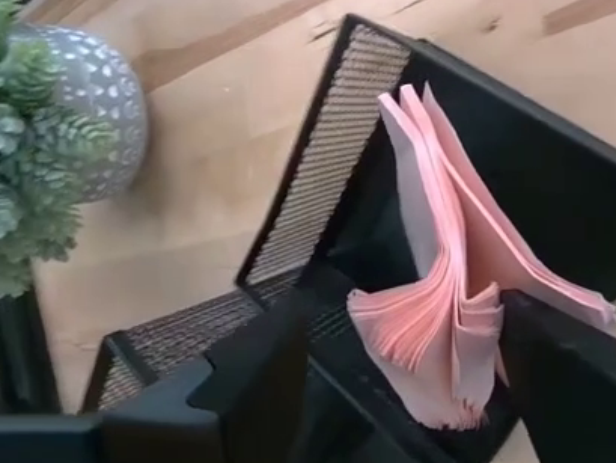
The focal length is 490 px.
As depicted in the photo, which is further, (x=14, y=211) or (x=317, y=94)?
(x=14, y=211)

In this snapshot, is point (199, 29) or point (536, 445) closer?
point (536, 445)

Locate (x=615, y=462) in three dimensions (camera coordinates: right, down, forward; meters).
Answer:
(0.041, 0.031, 0.061)

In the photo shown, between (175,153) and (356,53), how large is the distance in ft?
0.51

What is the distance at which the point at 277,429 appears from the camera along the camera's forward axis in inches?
3.20

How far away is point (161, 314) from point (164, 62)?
0.14m

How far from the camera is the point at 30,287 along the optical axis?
0.40 metres

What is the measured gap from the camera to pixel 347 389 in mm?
161

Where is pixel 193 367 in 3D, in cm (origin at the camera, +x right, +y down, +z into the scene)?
(-1.6, 1.9, 7.2)

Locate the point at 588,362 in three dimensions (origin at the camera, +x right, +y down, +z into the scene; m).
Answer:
(0.041, 0.019, 0.067)

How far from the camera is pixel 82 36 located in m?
0.25

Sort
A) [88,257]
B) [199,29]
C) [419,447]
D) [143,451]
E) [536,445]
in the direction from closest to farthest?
[143,451], [536,445], [419,447], [199,29], [88,257]

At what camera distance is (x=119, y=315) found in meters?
0.33

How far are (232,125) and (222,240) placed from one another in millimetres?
59

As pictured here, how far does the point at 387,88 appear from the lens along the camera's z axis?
0.18m

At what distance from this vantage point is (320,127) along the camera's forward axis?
156mm

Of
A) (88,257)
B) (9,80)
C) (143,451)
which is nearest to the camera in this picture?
(143,451)

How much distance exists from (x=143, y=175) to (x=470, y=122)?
7.84 inches

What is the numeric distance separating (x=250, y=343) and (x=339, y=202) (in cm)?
13.1

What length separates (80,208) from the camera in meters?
0.34

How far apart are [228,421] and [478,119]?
13.9 cm

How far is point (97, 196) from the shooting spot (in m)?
0.27

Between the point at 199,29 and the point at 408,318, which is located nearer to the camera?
the point at 408,318
